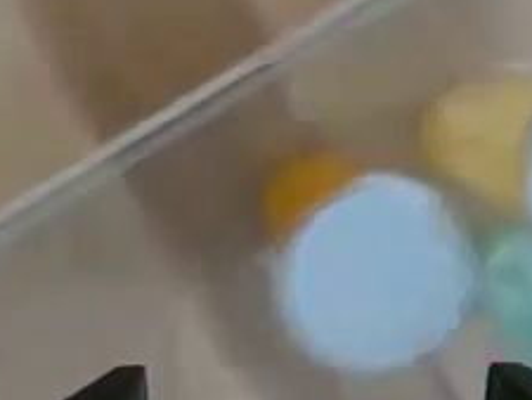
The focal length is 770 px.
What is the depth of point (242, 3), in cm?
16.0
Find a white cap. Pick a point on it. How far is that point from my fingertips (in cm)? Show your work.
Where the fingertips would meet: pixel (326, 392), depth: about 10.9 cm
White cap: pixel (377, 271), depth: about 10.8 cm
Forward = object depth - fingertip depth = 10.8 - 10.9 = -0.1 cm
Right of the fingertips: about 0.7 cm
Down from the fingertips: about -1.7 cm
Distance = sqrt(forward^2 + right^2 + down^2) = sqrt((-0.1)^2 + 0.7^2 + (-1.7)^2) = 1.8 cm
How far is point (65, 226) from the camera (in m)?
0.170
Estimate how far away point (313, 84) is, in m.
0.165
